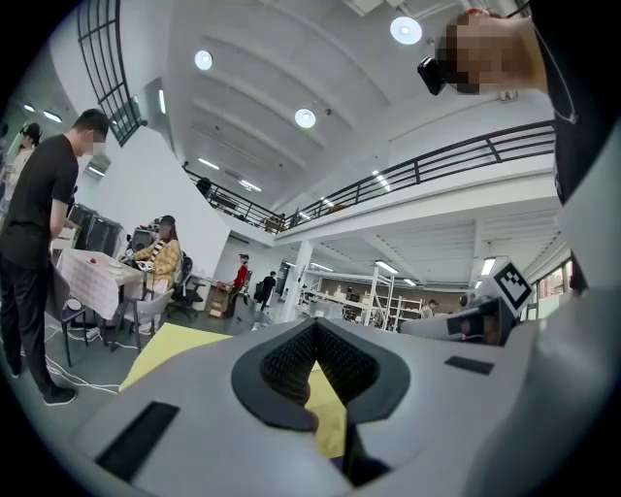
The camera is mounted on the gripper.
1. What's the z-distance of the surface at x=392, y=196 from the camera? Give it in cm. A rough figure will do. Say it as you would aloud.
One hundred ninety-nine centimetres
2. Judging from the image, how far is the surface at x=241, y=183 from the surface at x=210, y=216? Give it in cm. A rough figure will do. Say it as you would aloud.
Five hundred seventy-eight centimetres
3. From where this photo was taken, how far away is the surface at x=278, y=195? Give it in cm. A rough figure will do. Say it as you would aloud.
Eight hundred forty-six centimetres
4. Which one is farther, camera-wise: the surface at x=241, y=183 or the surface at x=417, y=328?
The surface at x=241, y=183
